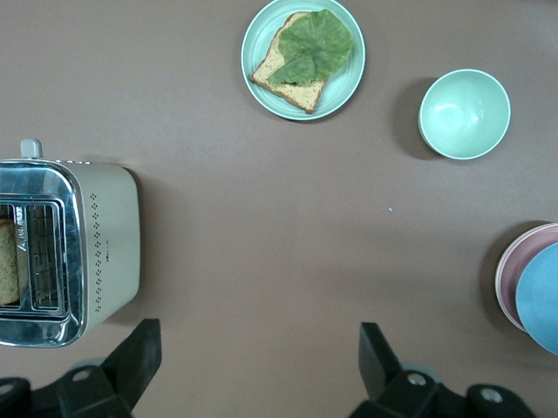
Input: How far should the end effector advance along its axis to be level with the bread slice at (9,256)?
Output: ~27.0 centimeters.
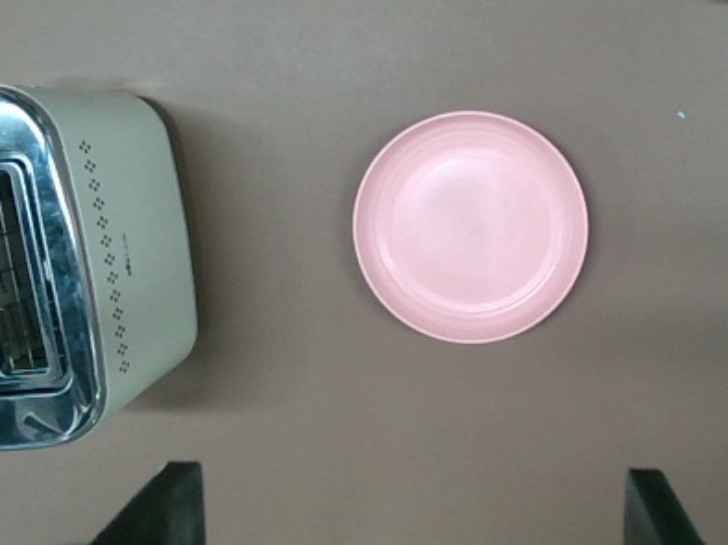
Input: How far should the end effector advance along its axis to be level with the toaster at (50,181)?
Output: ~30.8 centimeters.
